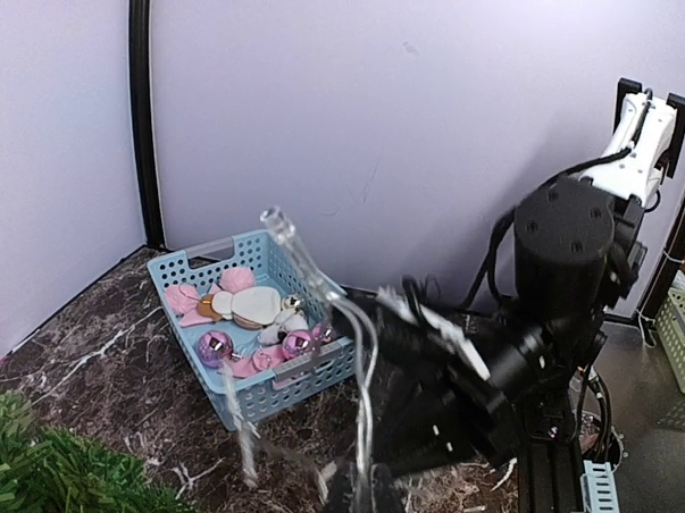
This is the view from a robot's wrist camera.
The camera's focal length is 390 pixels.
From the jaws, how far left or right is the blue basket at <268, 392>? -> The lateral move that lines the hand up with the blue basket at <268, 392> is 93 mm to the left.
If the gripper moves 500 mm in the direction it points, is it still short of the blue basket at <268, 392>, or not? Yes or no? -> no
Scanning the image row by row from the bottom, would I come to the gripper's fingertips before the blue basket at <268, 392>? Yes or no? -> Yes.
